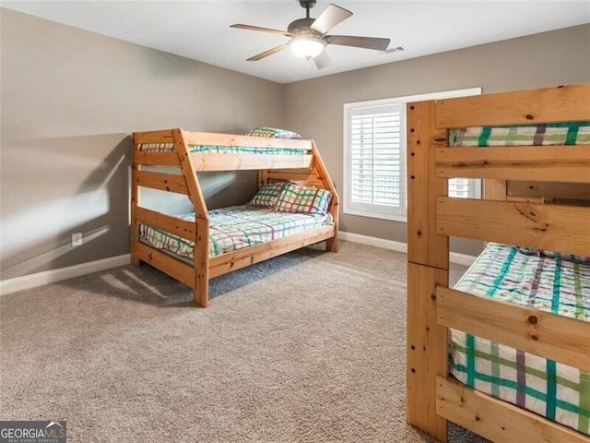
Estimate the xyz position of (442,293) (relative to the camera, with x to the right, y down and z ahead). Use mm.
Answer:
(562, 273, 1289)

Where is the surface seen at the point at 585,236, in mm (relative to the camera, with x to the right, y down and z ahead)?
(868, 45, 1006)

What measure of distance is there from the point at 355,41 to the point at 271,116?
2774 mm

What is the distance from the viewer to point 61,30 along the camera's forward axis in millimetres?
3062

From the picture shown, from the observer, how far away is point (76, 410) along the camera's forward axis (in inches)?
62.0

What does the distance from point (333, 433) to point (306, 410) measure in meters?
0.18

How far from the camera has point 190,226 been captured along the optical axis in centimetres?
274

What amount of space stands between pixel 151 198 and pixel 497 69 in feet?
12.9

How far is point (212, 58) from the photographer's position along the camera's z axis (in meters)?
4.02

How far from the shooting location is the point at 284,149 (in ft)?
12.6

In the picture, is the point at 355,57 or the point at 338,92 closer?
the point at 355,57

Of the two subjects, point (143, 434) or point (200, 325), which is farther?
point (200, 325)

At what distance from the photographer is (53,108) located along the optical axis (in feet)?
10.1

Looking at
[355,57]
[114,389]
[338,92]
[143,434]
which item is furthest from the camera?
[338,92]

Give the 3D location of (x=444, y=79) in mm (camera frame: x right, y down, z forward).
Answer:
(1682, -1589, 3785)

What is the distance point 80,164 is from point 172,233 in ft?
4.09

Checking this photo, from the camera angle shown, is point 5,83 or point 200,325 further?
point 5,83

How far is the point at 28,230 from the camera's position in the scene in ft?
9.86

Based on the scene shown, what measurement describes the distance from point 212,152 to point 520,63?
3105 millimetres

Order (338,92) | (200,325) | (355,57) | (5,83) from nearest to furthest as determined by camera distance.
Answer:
(200,325)
(5,83)
(355,57)
(338,92)

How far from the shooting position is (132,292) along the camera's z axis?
295cm

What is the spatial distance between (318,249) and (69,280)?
8.91 ft

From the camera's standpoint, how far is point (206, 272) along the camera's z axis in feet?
8.65
